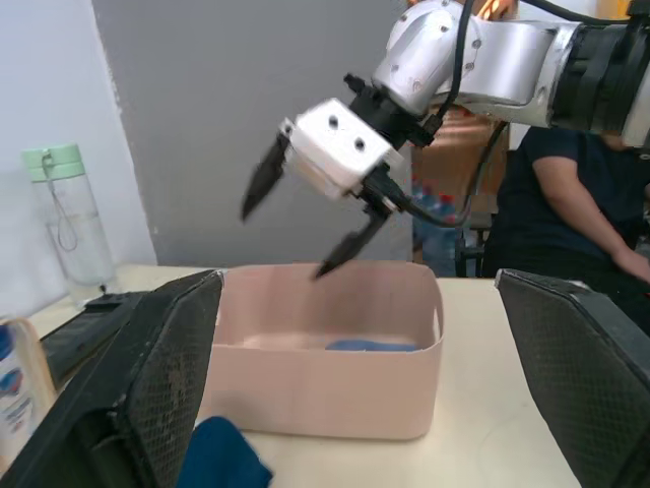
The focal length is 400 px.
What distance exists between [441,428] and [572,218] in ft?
2.949

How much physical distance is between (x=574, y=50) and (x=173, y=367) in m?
0.281

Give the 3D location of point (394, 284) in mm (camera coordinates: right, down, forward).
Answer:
(74, 43, 430)

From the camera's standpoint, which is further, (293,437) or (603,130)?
(293,437)

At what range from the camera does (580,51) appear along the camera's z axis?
237mm

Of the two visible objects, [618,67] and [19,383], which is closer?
[618,67]

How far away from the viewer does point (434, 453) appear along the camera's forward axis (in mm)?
319

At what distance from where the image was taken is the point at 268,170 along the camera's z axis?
28.8 cm

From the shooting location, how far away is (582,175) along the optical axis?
1.047 m

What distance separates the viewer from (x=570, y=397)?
0.239 feet

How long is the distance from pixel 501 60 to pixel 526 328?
0.222 metres

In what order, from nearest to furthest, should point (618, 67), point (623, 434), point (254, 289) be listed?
point (623, 434)
point (618, 67)
point (254, 289)

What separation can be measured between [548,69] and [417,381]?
226 millimetres

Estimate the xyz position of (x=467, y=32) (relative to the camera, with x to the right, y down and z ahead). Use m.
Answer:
(0.091, -0.136, 0.256)

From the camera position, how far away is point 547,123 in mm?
262

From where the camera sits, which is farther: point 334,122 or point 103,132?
point 103,132

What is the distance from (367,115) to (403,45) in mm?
50

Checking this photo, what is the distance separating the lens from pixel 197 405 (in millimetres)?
81

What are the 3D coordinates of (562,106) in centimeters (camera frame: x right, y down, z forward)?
(14.9, -8.7, 25.0)

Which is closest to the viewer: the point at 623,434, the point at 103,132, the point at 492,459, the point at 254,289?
the point at 623,434

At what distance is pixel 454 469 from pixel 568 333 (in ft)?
0.929

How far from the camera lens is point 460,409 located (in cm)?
35.9

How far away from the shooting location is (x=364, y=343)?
1.465 feet
